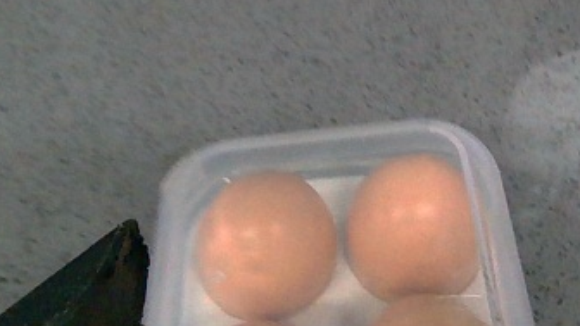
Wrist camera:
### What is the lateral distance, with direction, from the gripper tips to the box seen at x=339, y=309?
0.015 m to the left.

### How far past the fingertips, in the pointing direction, is the box seen at x=339, y=309?
(1) 0.013 m
(2) 0.053 m
(3) 0.034 m
(4) 0.021 m
(2)

### In the camera on the hand, the box seen at x=339, y=309 is how much up or down from the gripper center line?
(1) 0.069 m up
(2) 0.069 m down
(2)

